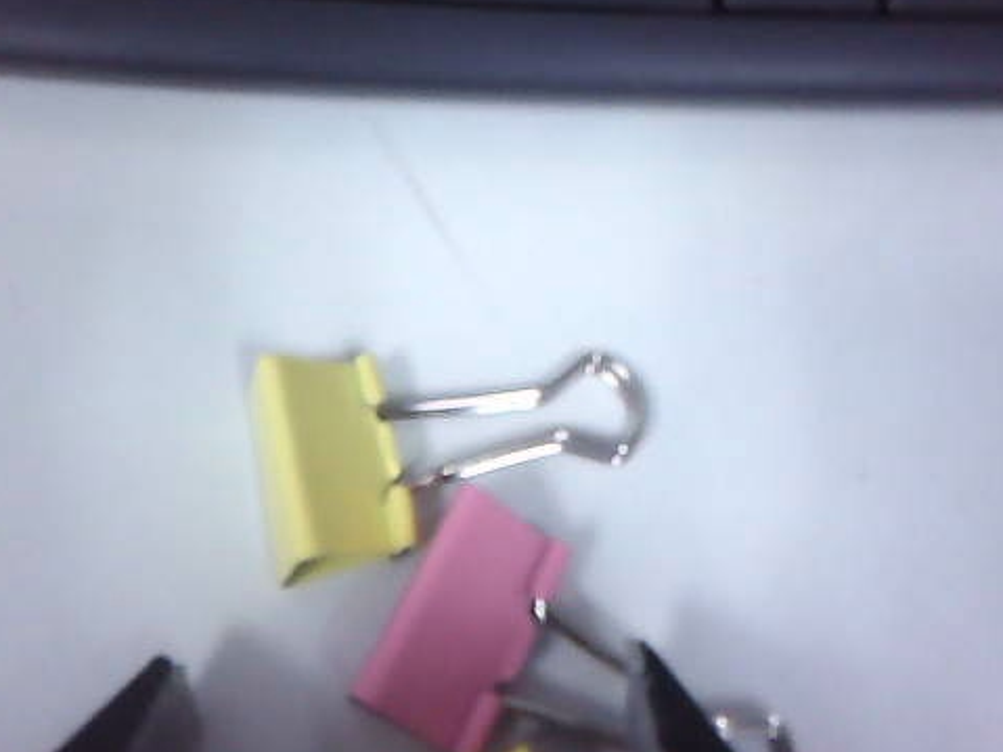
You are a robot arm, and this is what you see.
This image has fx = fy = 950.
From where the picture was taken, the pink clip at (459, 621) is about 8.9 cm away.
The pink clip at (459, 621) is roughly 1.3 cm across.
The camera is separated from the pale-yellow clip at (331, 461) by 9.5 cm.
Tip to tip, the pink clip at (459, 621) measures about 2.1 cm.
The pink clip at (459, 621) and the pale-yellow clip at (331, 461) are 2.0 cm apart.
